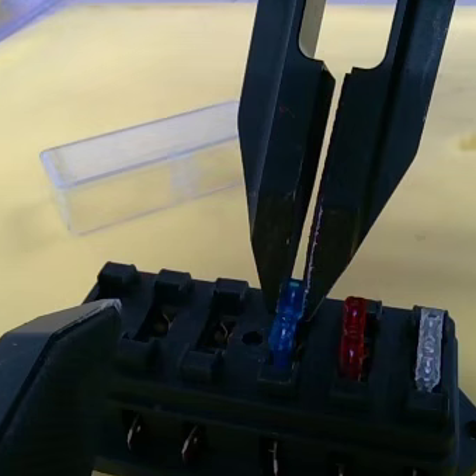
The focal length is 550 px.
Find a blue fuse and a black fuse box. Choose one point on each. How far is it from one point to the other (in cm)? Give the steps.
Blue fuse: pixel (289, 311), depth ≈ 11.9 cm
Black fuse box: pixel (367, 454), depth ≈ 11.0 cm
Gap in the image plane ≈ 3.2 cm
Depth gap = 11.9 − 11.0 = 0.9 cm
Total distance = √(gap in the image plane² + depth gap²) = √(3.2² + 0.9²) = 3.3 cm
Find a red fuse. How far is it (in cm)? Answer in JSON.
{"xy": [351, 346], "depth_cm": 11.7}
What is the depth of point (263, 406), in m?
0.113
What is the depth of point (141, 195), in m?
0.227
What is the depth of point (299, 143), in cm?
10.0
